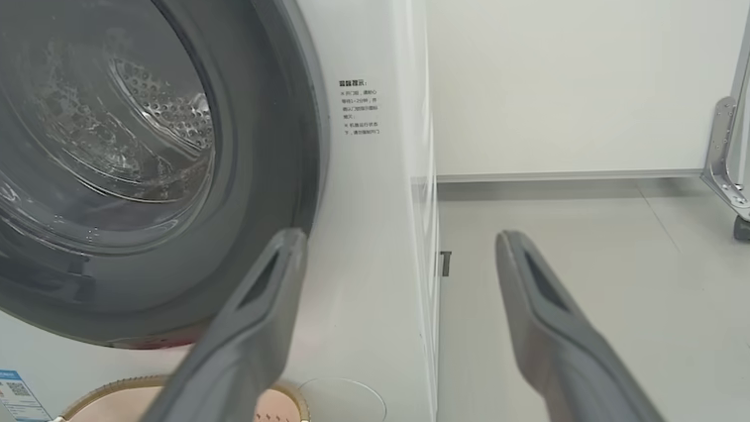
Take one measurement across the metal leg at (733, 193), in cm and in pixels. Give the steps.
True size ≈ 24.7 cm
Edge pixels: (714, 115), (745, 240)
Size in pixels = √((745 − 714)² + (240 − 115)²) = 129 px
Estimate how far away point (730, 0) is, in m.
0.811
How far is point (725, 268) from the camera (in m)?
0.791
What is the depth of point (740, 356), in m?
0.635
